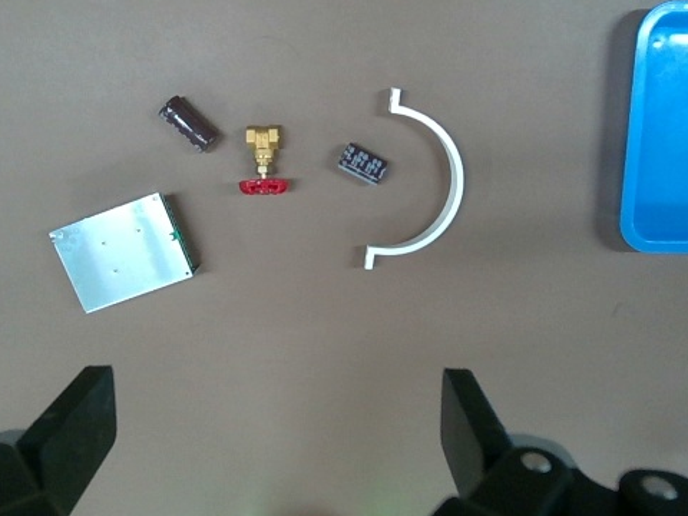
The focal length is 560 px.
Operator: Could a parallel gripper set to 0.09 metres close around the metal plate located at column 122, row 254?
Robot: nope
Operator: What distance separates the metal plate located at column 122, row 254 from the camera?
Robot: That's 59.6 centimetres.
